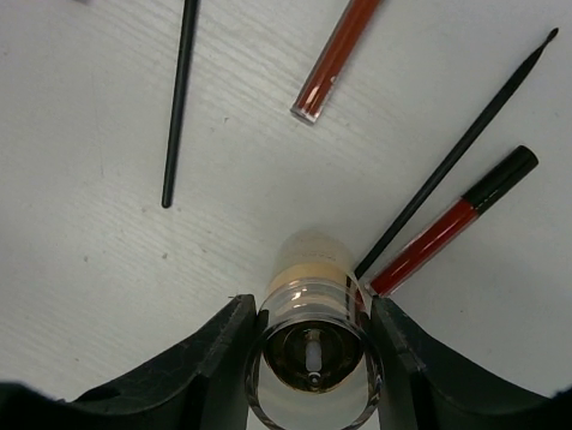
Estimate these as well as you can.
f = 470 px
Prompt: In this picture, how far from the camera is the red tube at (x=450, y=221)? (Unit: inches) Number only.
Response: 8.9

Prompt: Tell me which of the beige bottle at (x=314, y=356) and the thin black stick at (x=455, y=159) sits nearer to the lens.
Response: beige bottle

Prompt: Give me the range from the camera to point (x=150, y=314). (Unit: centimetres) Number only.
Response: 24.1

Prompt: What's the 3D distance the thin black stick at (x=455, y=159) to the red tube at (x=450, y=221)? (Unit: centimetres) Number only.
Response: 3.1

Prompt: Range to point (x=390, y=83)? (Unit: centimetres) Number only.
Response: 22.5

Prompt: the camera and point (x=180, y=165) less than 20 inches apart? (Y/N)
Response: Y

